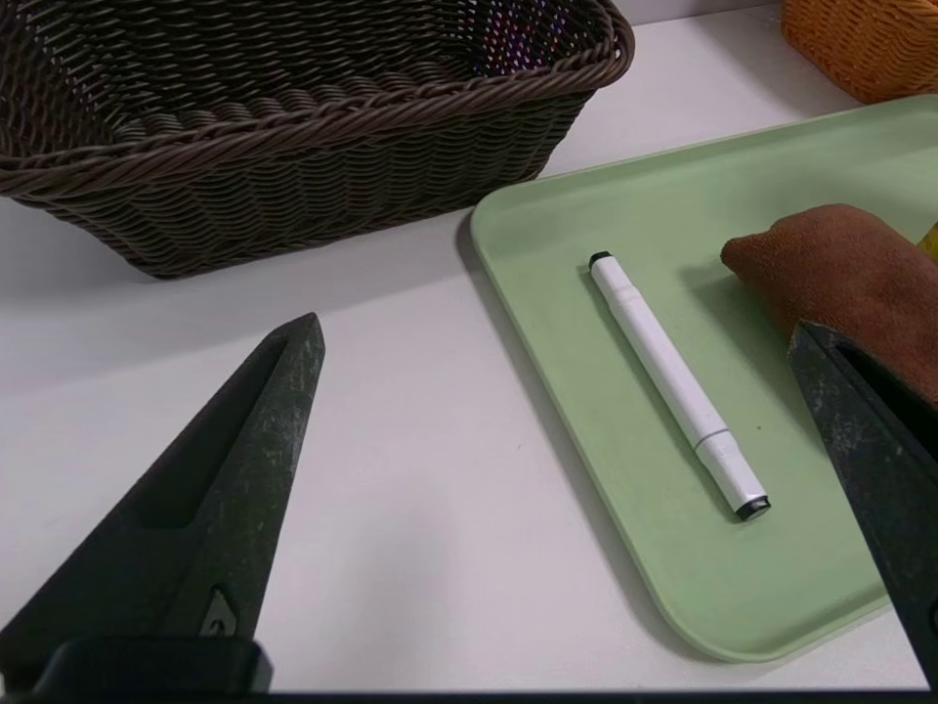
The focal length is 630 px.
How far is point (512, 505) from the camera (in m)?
0.268
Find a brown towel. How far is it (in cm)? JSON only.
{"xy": [833, 272], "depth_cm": 28.4}
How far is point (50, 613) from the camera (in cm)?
6.2
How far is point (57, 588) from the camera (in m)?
0.065
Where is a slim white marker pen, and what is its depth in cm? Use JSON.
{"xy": [707, 433], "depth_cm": 27.3}
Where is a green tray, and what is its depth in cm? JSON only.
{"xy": [760, 583], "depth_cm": 25.0}
